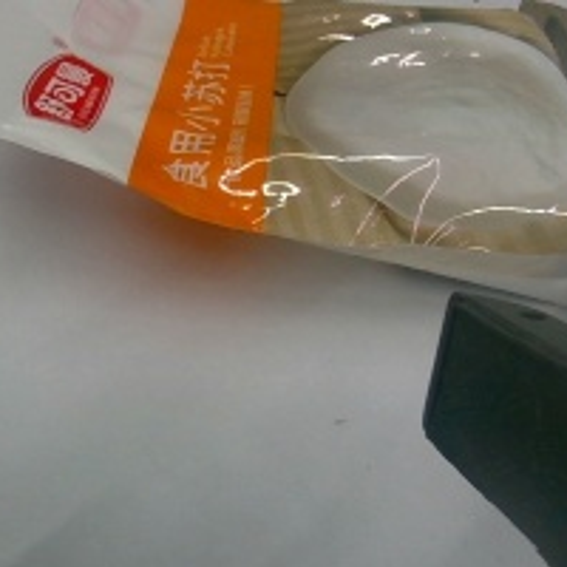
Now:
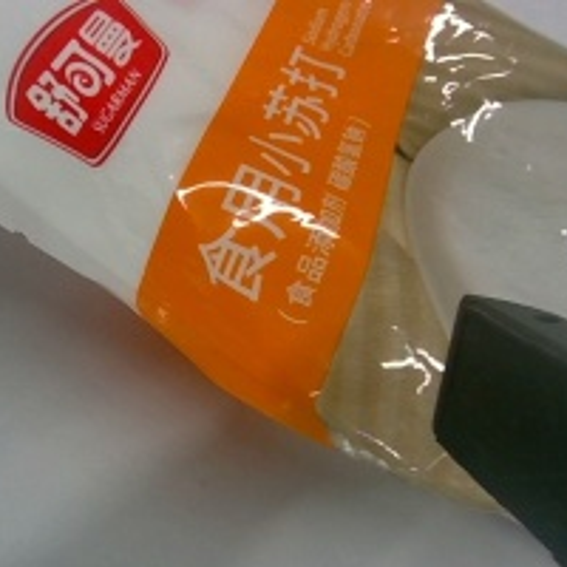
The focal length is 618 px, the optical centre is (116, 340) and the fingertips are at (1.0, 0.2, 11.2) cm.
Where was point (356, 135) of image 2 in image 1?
[246, 95]
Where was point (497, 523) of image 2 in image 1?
[417, 279]
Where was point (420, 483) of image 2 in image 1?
[350, 253]
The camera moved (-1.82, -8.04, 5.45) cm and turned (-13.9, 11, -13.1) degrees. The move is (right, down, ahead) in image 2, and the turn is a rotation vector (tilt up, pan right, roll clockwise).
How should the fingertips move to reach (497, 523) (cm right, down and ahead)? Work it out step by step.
Match in image 1: (417, 279)
Lens distortion: small
Corrected for the turn = (417, 279) rotated by (13.9, -11, 13.1) degrees = (313, 188)
Parallax in y = 188 - 523 = -335 px
Pixels from centre = 188 - 340 = -152 px
Depth = (focal length · move down - pixels from centre · move ahead) / parallax = (618 · (-8.04) - (-152) · 5.45) / (-335) = (-4968.72 - (-828.4)) / (-335) = -4140.32 / (-335) = 12.4 cm
Right of the camera = (x - centre x) · depth / focal length = (497 - 116) · 12.4 / 618 = 7.6 cm
Down from the camera = (y - centre y) · depth / focal length = (523 - 340) · 12.4 / 618 = 3.7 cm
Offset = (right, down, depth) - fingertips = (7.6, 3.7, 12.4) - (1.0, 0.2, 11.2) = (6.6, 3.5, 1.2) cm
Between the fingers? no
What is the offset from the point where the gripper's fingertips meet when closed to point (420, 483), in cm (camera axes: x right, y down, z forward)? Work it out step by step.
Match in image 1: (350, 253)
Lens distortion: small
Corrected for the turn = (350, 253) rotated by (13.9, -11, 13.1) degrees = (262, 146)
Parallax in y = 146 - 483 = -337 px
Pixels from centre = 146 - 340 = -194 px
Depth = (focal length · move down - pixels from centre · move ahead) / parallax = (618 · (-8.04) - (-194) · 5.45) / (-337) = (-4968.72 - (-1057.3)) / (-337) = -3911.42 / (-337) = 11.6 cm
Right of the camera = (x - centre x) · depth / focal length = (420 - 116) · 11.6 / 618 = 5.7 cm
Down from the camera = (y - centre y) · depth / focal length = (483 - 340) · 11.6 / 618 = 2.7 cm
Offset = (right, down, depth) - fingertips = (5.7, 2.7, 11.6) - (1.0, 0.2, 11.2) = (4.7, 2.5, 0.4) cm
Between the fingers? no
